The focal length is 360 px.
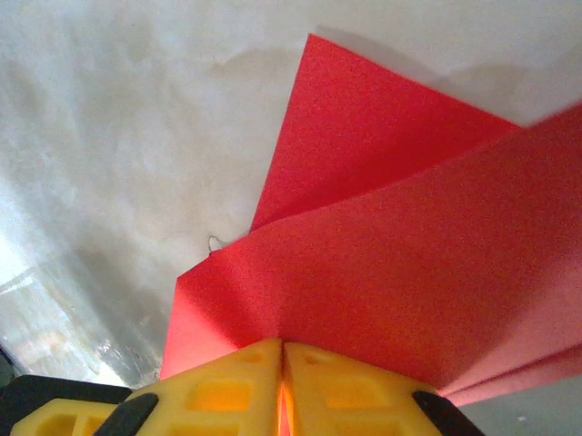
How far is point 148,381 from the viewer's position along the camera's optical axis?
150 millimetres

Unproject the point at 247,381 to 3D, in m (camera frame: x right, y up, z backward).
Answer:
(-0.008, -0.031, -0.069)

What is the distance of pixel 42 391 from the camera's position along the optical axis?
0.117 meters

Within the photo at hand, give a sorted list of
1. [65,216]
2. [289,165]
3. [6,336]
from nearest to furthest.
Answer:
1. [289,165]
2. [65,216]
3. [6,336]

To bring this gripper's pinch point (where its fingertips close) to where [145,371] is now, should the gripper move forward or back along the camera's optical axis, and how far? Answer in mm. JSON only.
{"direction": "forward", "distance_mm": 56}

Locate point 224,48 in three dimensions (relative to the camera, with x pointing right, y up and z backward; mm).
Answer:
(-14, 36, -73)

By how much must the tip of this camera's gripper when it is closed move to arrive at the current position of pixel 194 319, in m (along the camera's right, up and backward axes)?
(-0.029, 0.007, -0.010)

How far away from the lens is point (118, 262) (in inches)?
5.16

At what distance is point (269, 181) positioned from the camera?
76mm

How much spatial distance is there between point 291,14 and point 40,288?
207mm

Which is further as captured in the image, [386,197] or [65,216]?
[65,216]

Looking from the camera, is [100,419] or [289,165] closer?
[289,165]

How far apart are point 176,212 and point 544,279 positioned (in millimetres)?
85

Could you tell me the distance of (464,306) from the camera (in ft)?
0.198

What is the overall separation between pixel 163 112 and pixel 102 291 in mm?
94

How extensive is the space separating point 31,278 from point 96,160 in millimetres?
129

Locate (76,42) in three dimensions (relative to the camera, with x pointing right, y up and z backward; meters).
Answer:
(-0.062, 0.052, -0.102)

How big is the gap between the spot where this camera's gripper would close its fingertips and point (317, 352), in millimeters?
16

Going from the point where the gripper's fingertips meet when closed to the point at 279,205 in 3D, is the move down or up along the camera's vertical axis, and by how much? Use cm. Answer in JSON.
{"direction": "up", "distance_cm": 3.9}

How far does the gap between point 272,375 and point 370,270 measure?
0.028 m

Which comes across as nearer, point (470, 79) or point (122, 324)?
point (470, 79)

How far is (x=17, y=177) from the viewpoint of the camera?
163 mm

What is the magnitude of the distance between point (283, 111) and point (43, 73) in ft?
0.327

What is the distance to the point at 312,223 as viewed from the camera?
72 millimetres

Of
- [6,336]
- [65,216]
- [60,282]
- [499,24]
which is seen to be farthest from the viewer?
[6,336]

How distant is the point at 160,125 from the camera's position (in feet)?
0.303

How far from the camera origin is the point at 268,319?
0.287 feet
